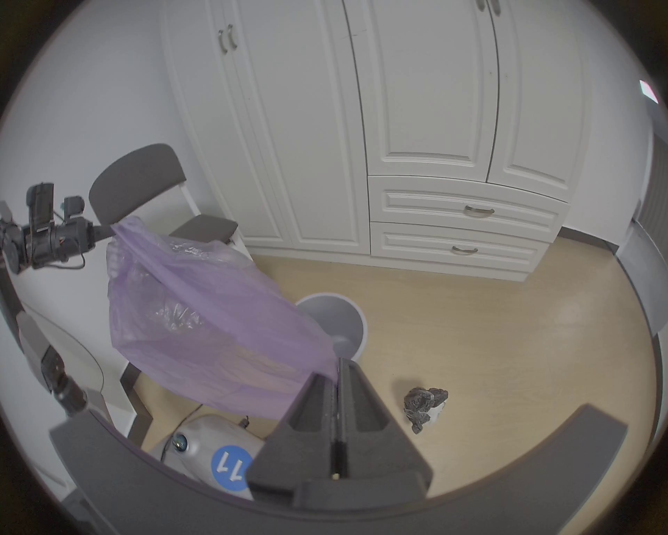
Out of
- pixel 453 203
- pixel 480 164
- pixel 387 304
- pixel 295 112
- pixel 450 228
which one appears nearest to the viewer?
pixel 480 164

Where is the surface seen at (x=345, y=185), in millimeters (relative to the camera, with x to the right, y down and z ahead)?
(43, -300, 614)

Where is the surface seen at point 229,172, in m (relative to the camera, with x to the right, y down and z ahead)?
(-0.474, -0.439, 0.692)

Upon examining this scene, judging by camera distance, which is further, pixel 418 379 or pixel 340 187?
pixel 340 187

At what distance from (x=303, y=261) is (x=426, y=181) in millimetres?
713

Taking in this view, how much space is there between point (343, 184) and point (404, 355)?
63.7 cm

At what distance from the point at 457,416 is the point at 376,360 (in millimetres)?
323

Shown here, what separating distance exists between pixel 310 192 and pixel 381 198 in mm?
275

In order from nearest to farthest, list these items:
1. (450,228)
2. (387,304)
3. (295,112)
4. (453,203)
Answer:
(295,112)
(453,203)
(450,228)
(387,304)

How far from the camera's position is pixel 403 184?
54.4 centimetres

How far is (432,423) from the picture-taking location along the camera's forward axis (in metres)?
0.364

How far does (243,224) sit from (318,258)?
1.516ft

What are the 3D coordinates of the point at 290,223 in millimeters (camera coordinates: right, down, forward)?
(-203, -211, 823)

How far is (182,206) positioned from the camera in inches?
31.69

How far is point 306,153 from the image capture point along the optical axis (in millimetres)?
563

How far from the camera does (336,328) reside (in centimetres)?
59.9

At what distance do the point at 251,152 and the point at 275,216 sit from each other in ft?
1.006

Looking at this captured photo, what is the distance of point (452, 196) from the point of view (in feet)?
1.688

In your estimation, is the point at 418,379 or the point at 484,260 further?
the point at 484,260

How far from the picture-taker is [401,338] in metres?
0.605

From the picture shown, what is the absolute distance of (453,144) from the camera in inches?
16.04

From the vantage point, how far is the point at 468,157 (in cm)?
41.3

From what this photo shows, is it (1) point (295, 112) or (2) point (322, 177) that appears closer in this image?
(1) point (295, 112)
